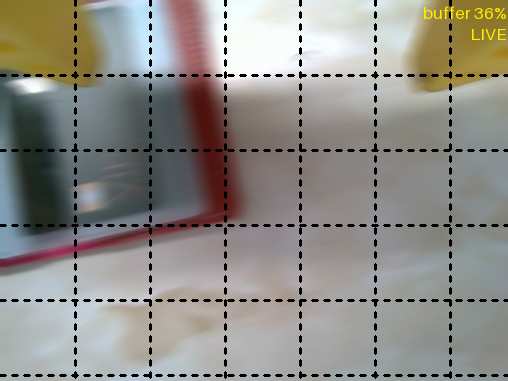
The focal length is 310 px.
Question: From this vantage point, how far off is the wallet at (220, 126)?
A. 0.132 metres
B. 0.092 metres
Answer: A. 0.132 metres

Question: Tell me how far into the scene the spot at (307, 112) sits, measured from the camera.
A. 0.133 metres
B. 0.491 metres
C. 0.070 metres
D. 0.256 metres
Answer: A. 0.133 metres

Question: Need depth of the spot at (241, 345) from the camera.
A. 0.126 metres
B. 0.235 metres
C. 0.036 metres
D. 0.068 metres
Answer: A. 0.126 metres

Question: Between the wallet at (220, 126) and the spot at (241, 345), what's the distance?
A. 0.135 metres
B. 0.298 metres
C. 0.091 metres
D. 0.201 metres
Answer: C. 0.091 metres

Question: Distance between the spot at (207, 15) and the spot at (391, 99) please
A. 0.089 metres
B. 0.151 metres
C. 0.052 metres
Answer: A. 0.089 metres

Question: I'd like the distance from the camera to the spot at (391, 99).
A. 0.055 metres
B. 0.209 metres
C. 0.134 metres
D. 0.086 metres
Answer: C. 0.134 metres

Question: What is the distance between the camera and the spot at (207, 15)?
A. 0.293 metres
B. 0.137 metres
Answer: B. 0.137 metres

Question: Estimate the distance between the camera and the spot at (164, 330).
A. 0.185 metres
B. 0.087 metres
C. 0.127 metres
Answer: C. 0.127 metres

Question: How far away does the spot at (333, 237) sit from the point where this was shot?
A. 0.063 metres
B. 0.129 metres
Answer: B. 0.129 metres

